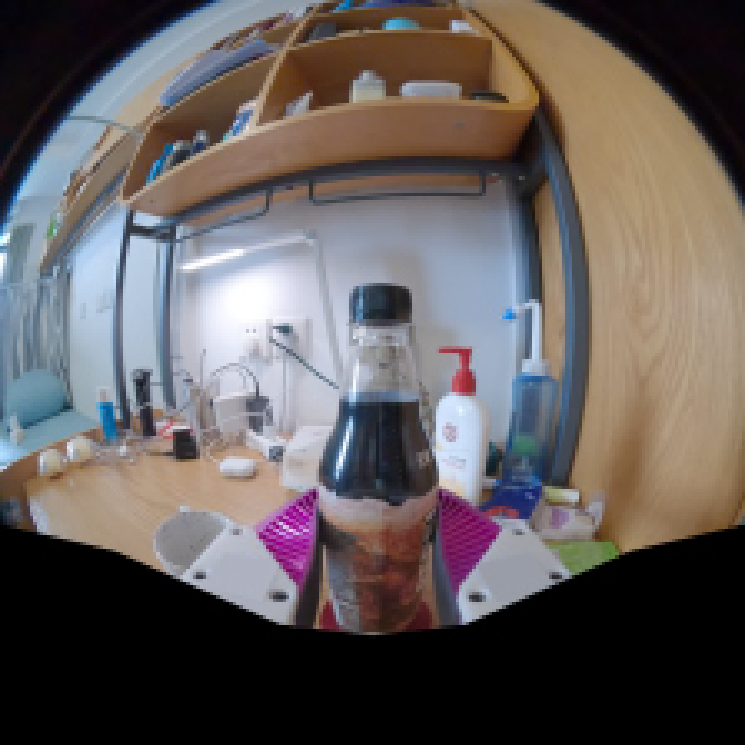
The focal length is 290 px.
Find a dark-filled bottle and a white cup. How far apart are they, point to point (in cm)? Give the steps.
Dark-filled bottle: pixel (377, 470), depth: about 9.8 cm
White cup: pixel (184, 537), depth: about 18.3 cm
Difference in the image plane: about 20.5 cm
Depth difference = 18.3 - 9.8 = 8.5 cm
Distance = sqrt(difference in the image plane^2 + depth difference^2) = sqrt(20.5^2 + 8.5^2) = 22.2 cm
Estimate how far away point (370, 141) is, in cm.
34.4
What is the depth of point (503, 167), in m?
0.36
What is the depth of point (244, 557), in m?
0.07
